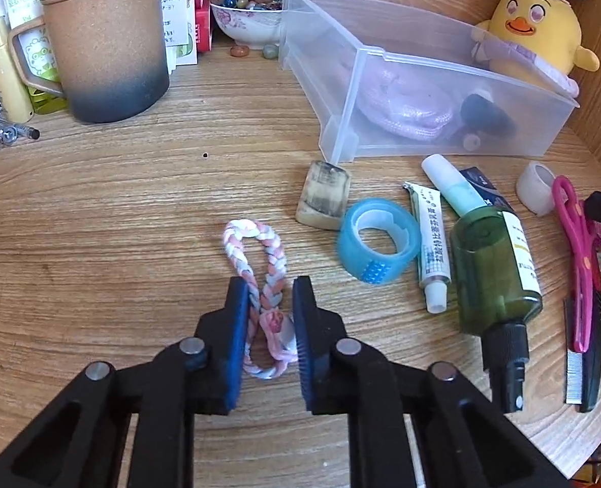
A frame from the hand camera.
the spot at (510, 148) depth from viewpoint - 0.221 metres
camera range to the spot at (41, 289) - 0.112 metres
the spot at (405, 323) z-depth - 0.134 metres
